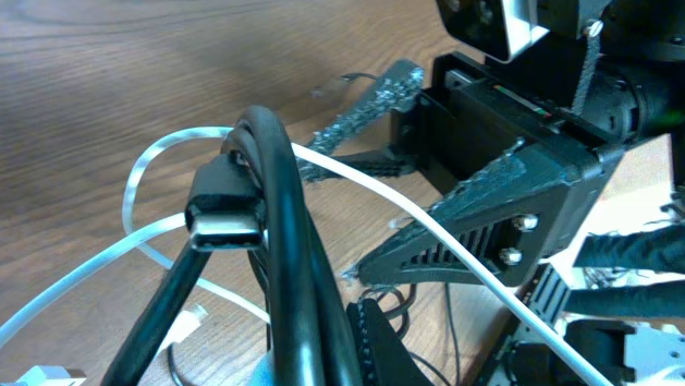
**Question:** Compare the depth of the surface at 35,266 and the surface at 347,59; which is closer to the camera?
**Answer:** The surface at 35,266

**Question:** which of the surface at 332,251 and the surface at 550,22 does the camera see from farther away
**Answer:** The surface at 332,251

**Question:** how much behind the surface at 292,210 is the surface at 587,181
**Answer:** 5.3 cm

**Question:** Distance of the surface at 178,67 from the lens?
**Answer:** 41.1 cm

